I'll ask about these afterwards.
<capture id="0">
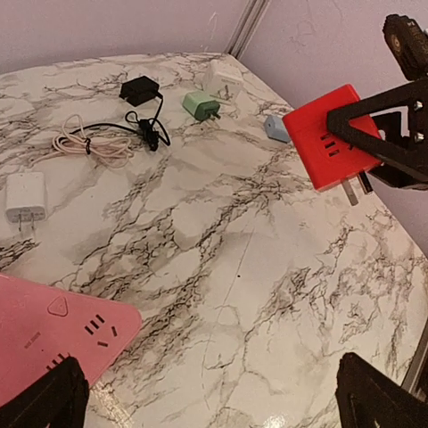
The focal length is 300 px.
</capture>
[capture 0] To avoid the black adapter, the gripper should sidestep right.
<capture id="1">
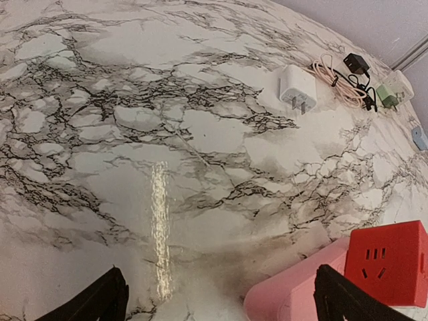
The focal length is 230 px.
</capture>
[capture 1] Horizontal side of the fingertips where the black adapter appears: right
